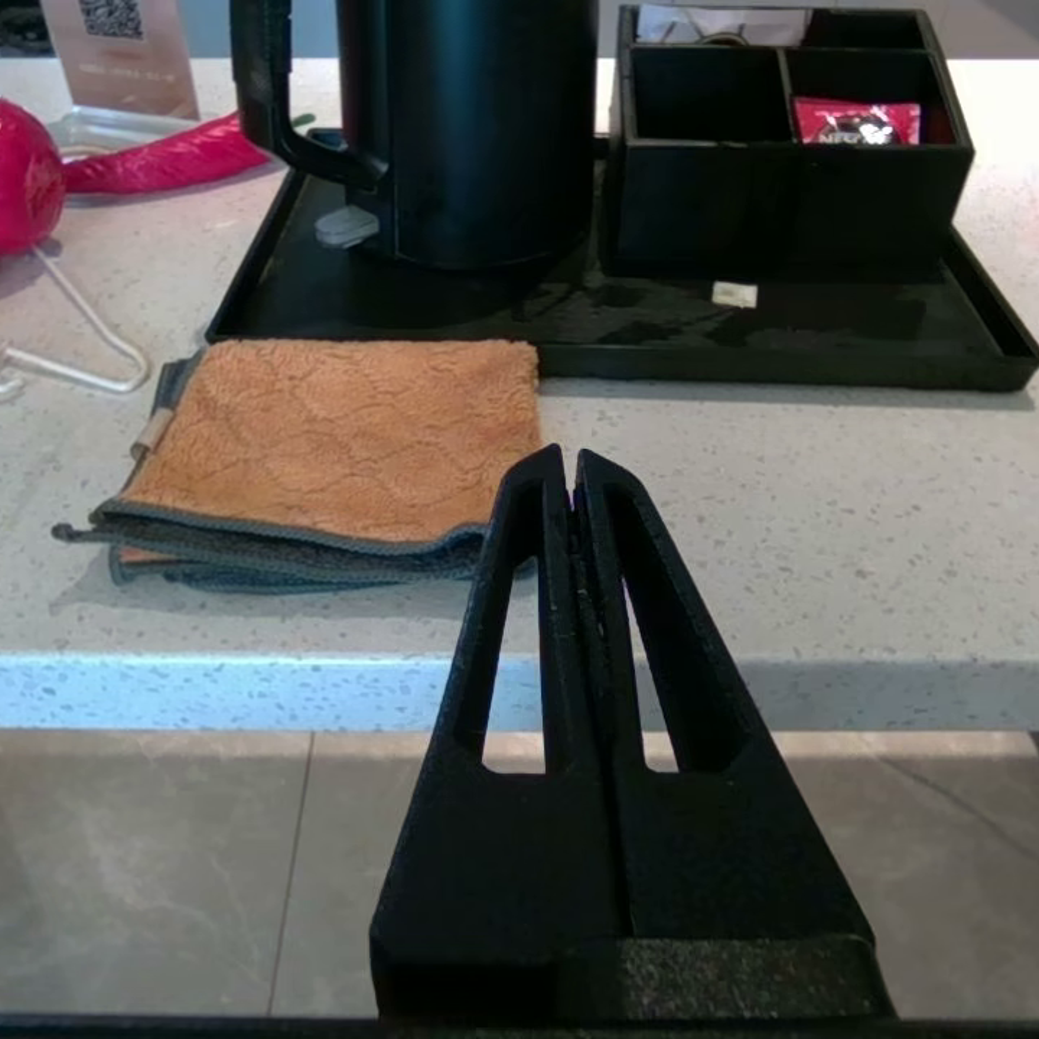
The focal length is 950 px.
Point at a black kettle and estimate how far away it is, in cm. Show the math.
Location: (459, 163)
Edges: (246, 134), (592, 134)
Size in the image = 592 − 246 = 346 px
Actual size ≈ 16.7 cm
Distance from the camera = focal length × actual size / size in the image = 950 × 16.7 / 346 = 45.9 cm
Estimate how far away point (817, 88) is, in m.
0.51
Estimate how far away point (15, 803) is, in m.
1.24
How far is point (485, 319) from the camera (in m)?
0.45
